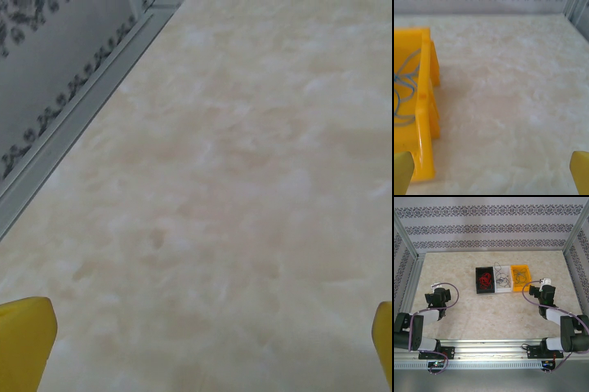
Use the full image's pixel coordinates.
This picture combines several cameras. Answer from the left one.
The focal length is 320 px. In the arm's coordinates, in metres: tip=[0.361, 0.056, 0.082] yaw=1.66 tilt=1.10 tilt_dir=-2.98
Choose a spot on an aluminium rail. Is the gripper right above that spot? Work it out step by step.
Aluminium rail: pixel (45, 155)
Going straight down, the gripper lands at: (234, 361)
Error right in the image ≈ -0.173 m
Error up in the image ≈ 0.183 m
Image right, in the arm's axes = (cos(yaw), sin(yaw)) = (cos(1.66), sin(1.66)) = (-0.089, 0.996)
Image up, in the arm's axes = (-sin(yaw), cos(yaw)) = (-0.996, -0.089)
Move = error right × image right + error up × image up = -0.173 × (-0.089, 0.996) + 0.183 × (-0.996, -0.089) = (-0.167, -0.189) m
New position = tip + move = (0.361, 0.056) + (-0.167, -0.189) = (0.194, -0.133) m
Distance to move = √((-0.167)² + (-0.189)²) = 0.252 m
Lined up (within 0.02 m)? 0.252 ≥ 0.02, so no
